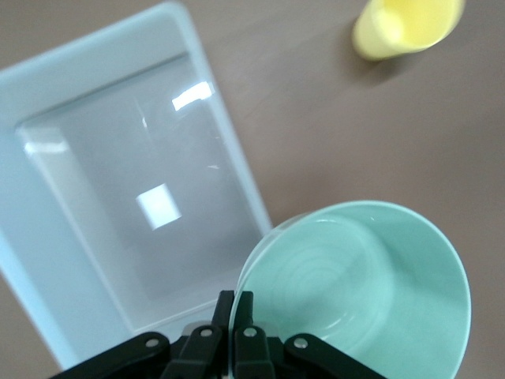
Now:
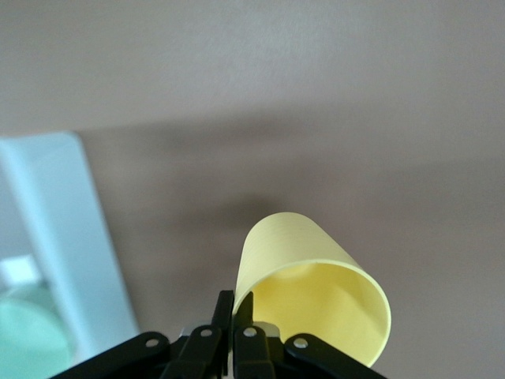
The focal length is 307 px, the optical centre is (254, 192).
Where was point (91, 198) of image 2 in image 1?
[215, 101]
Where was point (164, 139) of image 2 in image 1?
[268, 30]
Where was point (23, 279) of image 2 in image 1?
[163, 204]
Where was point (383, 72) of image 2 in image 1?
out of view
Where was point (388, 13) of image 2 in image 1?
out of view
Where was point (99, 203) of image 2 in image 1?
[221, 107]
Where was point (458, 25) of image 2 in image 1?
out of view
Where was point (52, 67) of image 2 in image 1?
out of view
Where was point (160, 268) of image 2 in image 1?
[284, 159]
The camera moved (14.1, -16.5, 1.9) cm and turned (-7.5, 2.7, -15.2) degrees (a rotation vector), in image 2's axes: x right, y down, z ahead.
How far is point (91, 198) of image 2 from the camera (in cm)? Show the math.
Same point in image 1: (215, 101)
Lens distortion: small
Corrected for the turn = (215, 101) rotated by (7.5, -2.7, 15.2) degrees = (230, 45)
Disparity in y = 45 − 198 = -153 px
Pixels from centre = 45 − 192 = -147 px
Depth = (focal length × move down − pixels from centre × move ahead) ÷ disparity = (307 × (-16.5) − (-147) × 1.9) ÷ (-153) = (-5065.5 − (-279.3)) ÷ (-153) = -4786.2 ÷ (-153) = 31.3 cm
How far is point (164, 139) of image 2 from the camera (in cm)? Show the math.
Same point in image 1: (268, 30)
Lens distortion: small
Corrected for the turn = (268, 30) rotated by (7.5, -2.7, 15.2) degrees = (305, -16)
Disparity in y = -16 − 139 = -155 px
Pixels from centre = -16 − 192 = -208 px
Depth = (focal length × move down − pixels from centre × move ahead) ÷ disparity = (307 × (-16.5) − (-208) × 1.9) ÷ (-155) = (-5065.5 − (-395.2)) ÷ (-155) = -4670.3 ÷ (-155) = 30.1 cm
